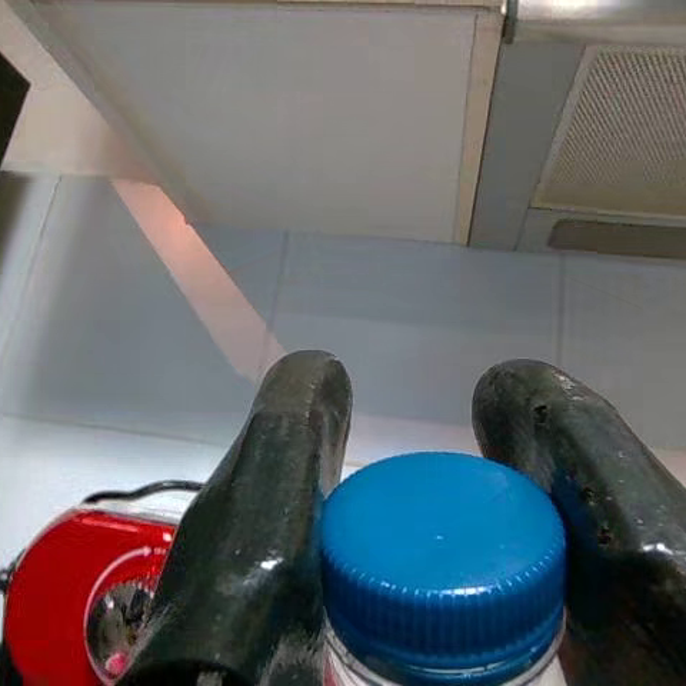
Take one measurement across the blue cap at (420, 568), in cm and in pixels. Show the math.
Real size ~ 2.5 cm
Edge pixels: (323, 568), (563, 568)
Size in the image = 563 - 323 = 240 px
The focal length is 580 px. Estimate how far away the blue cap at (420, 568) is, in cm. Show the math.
Depth = focal length * real size / size in the image = 580 * 2.5 / 240 = 6.0 cm
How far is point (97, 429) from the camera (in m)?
0.599
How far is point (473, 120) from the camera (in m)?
0.442
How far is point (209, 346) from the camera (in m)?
0.632
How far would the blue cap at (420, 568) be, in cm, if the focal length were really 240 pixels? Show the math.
Depth = focal length * real size / size in the image = 240 * 2.5 / 240 = 2.5 cm
